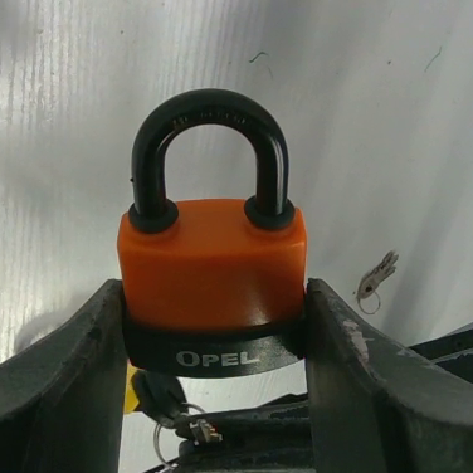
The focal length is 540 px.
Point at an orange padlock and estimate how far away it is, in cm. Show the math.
Pixel: (211, 253)
Edges: (118, 233), (305, 233)
Size in pixels = 305 - 118 = 187 px
Real size ~ 4.0 cm
Depth = focal length * real size / size in pixels = 540 * 4.0 / 187 = 11.6 cm
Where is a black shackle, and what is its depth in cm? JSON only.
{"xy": [208, 106], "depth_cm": 10.0}
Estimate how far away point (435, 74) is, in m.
0.338
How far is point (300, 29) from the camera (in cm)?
25.9
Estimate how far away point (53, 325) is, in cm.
27.1
